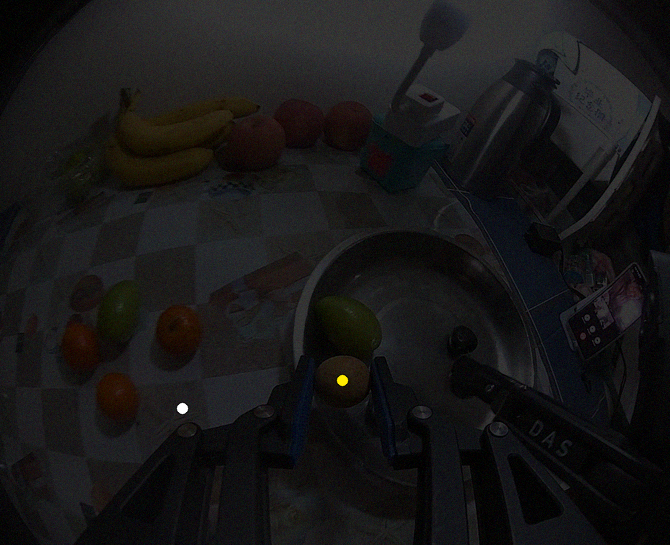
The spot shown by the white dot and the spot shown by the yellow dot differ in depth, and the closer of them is the spot shown by the yellow dot.
